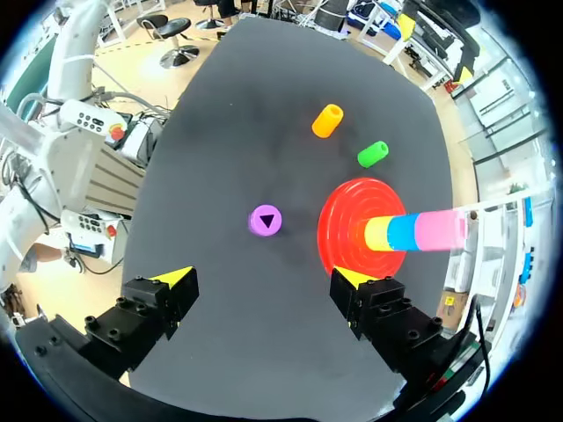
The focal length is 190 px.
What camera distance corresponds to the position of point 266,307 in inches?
8.80

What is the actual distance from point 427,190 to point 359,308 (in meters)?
0.397

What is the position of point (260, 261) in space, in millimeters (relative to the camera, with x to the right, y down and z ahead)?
(-13, 72, 232)

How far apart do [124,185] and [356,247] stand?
0.593 m

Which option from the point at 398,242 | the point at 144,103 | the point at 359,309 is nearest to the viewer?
the point at 359,309

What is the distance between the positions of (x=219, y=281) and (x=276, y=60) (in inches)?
15.95

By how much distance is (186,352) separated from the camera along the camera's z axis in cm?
19.2

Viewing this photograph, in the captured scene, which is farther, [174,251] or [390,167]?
[390,167]

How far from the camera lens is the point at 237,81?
268mm

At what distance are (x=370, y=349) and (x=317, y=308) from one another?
0.577 feet

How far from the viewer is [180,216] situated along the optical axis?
22.4cm

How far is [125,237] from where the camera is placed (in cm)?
56.6

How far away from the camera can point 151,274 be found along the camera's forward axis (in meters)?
0.205

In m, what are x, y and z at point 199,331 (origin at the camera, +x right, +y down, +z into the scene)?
(-0.100, 0.176, 0.203)

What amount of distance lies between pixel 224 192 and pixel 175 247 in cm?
9.9

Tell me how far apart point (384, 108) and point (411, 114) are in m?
0.112

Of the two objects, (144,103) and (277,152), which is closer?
(277,152)

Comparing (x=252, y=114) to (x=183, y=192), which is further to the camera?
(x=252, y=114)

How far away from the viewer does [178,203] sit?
0.741 feet

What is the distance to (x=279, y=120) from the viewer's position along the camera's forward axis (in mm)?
266

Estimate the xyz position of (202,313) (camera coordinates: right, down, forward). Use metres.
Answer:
(-0.092, 0.146, 0.208)

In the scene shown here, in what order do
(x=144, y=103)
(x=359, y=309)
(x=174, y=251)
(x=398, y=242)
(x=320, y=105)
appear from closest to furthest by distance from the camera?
(x=359, y=309) < (x=398, y=242) < (x=174, y=251) < (x=320, y=105) < (x=144, y=103)

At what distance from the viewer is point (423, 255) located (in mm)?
278
